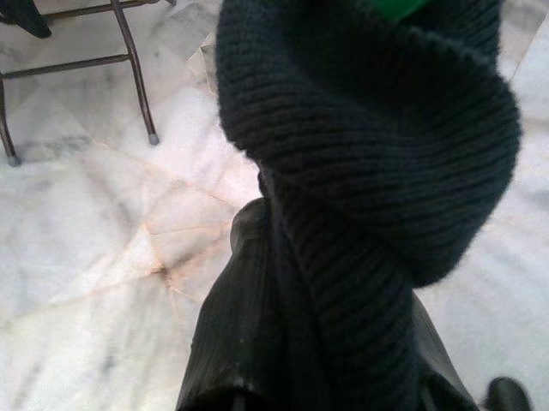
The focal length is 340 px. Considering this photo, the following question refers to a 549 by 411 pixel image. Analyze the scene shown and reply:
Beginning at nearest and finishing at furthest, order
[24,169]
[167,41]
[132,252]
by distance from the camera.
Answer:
1. [132,252]
2. [24,169]
3. [167,41]

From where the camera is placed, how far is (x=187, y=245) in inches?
30.17

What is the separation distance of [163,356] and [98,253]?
0.924 ft

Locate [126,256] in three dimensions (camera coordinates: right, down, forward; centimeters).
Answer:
(-33.1, 10.5, 76.6)

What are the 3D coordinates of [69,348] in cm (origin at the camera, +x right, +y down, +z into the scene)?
(-41.7, 28.0, 69.5)

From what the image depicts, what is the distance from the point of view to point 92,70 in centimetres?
101.7

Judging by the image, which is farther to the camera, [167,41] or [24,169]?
[167,41]

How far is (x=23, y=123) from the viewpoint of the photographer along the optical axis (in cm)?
95.4

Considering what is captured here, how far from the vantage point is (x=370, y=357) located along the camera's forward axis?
66mm

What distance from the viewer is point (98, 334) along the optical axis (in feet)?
2.299

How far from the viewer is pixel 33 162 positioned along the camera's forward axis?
0.896 m

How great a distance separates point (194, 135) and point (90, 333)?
0.506 metres

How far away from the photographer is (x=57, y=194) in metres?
0.850

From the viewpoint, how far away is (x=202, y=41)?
102.9 centimetres

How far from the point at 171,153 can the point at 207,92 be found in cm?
20.5

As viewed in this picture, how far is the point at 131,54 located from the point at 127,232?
422 mm

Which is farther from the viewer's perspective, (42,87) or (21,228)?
(42,87)

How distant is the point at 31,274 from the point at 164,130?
17.82 inches

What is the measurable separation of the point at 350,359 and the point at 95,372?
76.0 cm

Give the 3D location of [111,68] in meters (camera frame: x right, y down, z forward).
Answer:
(-0.486, -0.414, 1.014)

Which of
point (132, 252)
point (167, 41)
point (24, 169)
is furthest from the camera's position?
point (167, 41)

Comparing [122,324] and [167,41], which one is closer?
[122,324]

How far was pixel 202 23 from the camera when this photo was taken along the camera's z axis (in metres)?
1.067
